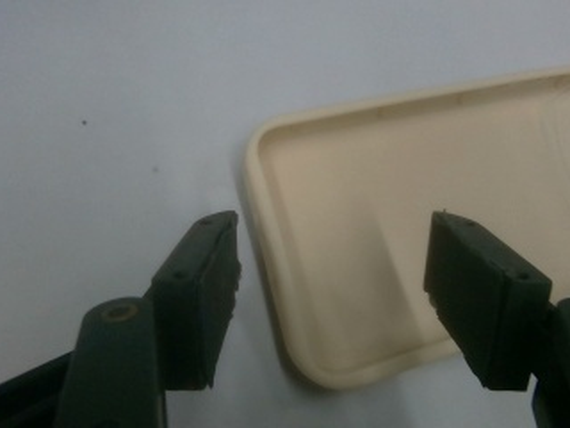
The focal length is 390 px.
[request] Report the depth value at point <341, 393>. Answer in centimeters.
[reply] About 10.7 cm
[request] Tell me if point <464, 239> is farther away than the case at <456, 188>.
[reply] No
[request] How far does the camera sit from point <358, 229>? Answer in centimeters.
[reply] About 12.0 cm
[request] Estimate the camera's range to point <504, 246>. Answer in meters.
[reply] About 0.074 m
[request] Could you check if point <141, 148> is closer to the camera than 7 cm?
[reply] No
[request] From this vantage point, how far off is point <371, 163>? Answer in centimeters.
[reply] About 12.7 cm
